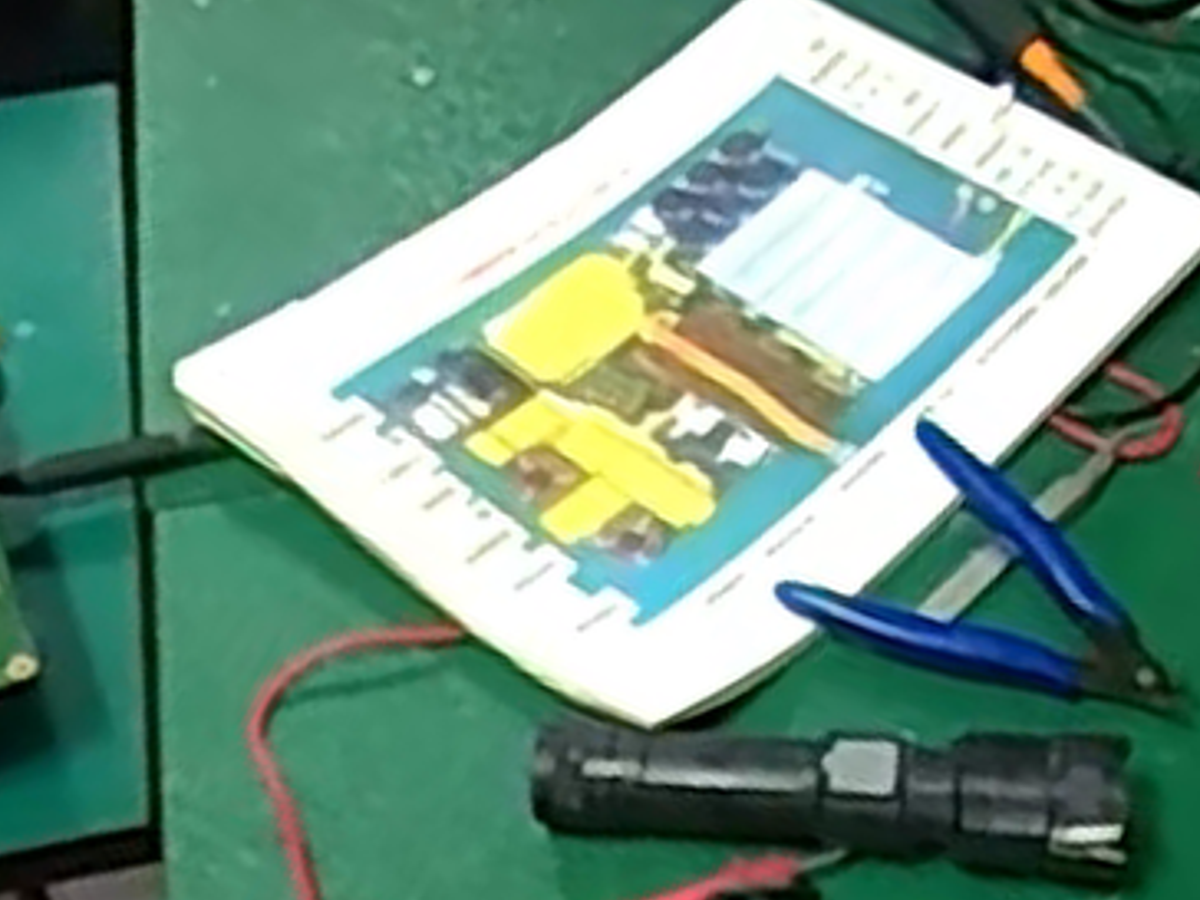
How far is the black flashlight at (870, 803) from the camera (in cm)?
63.4
